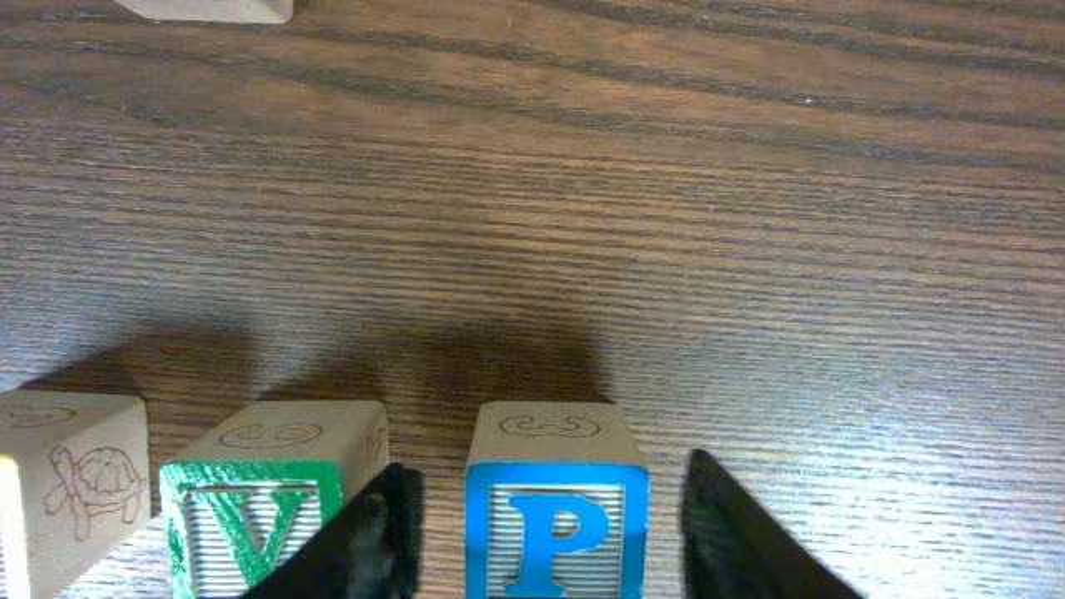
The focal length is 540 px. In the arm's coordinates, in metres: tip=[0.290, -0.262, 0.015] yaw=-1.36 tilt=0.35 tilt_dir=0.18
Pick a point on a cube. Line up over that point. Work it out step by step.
Cube: at (556, 466)
Spot straight below the gripper: (528, 491)
Error right in the picture ~ 0.004 m
Error up in the picture ~ 0.008 m
Picture right, in the arm's axes = (cos(yaw), sin(yaw)) = (cos(-1.36), sin(-1.36)) = (0.209, -0.978)
Picture up, in the arm's axes = (-sin(yaw), cos(yaw)) = (0.978, 0.209)
Move = error right * picture right + error up * picture up = 0.004 * (0.209, -0.978) + 0.008 * (0.978, 0.209) = (0.009, -0.002) m
Target = tip + move = (0.290, -0.262) + (0.009, -0.002) = (0.299, -0.264) m
Length of the move = sqrt(0.009**2 + (-0.002)**2) = 0.009 m
Already lined up (within 0.02 m)? 0.009 < 0.02, so yes
